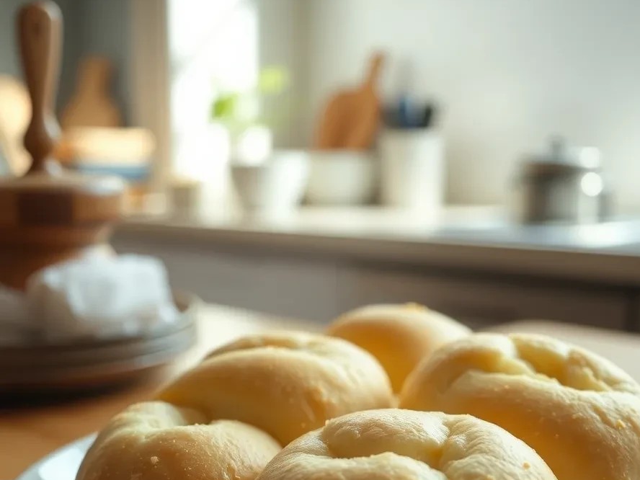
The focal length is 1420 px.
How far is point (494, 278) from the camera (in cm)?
172.4
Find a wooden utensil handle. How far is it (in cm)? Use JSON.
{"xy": [40, 78], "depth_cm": 120.2}
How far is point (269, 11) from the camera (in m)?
2.438
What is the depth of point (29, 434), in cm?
110.4
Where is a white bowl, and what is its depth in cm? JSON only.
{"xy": [272, 181], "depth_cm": 215.7}
